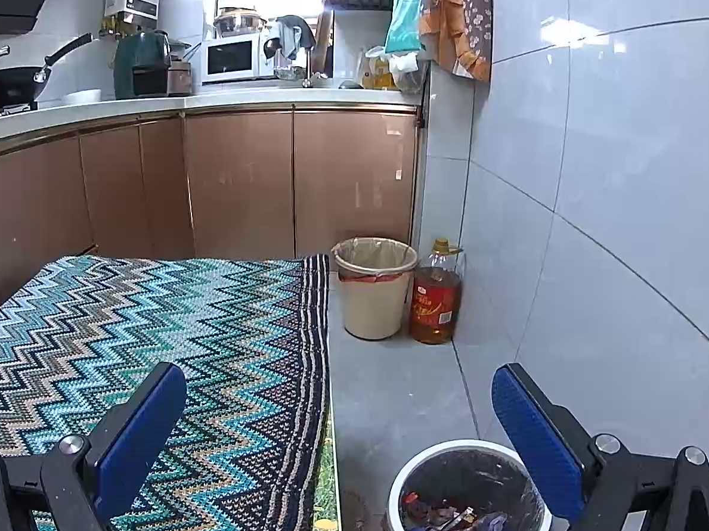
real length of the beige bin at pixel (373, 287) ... 37 centimetres
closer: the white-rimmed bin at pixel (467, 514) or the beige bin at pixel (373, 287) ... The white-rimmed bin
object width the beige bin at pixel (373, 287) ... 23 centimetres
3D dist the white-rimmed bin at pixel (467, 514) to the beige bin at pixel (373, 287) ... 73 centimetres
